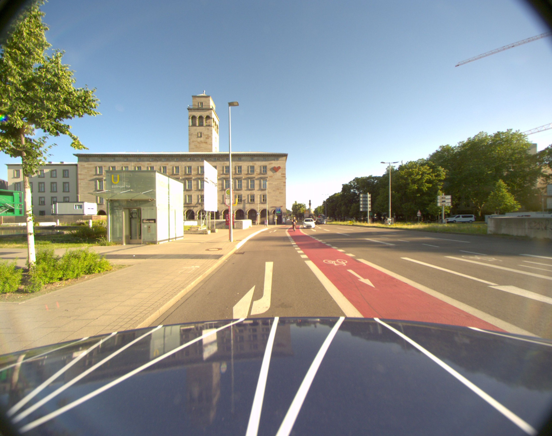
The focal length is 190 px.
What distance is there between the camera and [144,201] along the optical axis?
1081 centimetres

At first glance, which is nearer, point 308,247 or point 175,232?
point 308,247

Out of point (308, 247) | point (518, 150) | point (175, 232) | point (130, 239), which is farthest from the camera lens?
point (518, 150)

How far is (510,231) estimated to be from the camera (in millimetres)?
11018

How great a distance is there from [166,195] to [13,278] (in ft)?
28.3

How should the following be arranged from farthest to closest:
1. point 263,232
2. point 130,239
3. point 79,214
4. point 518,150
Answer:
point 518,150, point 79,214, point 263,232, point 130,239

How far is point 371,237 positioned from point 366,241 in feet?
6.46

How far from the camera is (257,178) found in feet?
183

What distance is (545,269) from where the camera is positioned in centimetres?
553

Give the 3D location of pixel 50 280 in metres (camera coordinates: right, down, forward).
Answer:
(-5.10, 1.36, 4.36)

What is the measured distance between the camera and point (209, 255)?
27.4 feet

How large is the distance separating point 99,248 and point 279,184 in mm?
47740

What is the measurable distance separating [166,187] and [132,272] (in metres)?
7.74

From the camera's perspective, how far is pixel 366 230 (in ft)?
67.9

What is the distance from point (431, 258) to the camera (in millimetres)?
7262

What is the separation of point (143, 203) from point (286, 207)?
46136 millimetres

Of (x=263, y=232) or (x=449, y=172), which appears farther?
(x=449, y=172)

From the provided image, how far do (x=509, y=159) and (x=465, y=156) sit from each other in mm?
8816

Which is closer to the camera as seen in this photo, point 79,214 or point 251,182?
point 79,214

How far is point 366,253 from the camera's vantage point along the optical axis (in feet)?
28.5

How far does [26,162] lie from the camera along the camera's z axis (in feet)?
14.9

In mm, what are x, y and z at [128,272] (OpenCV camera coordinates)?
(-4530, 1592, 5912)

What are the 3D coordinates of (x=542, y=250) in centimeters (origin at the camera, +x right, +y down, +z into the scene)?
(1106, 126, 807)
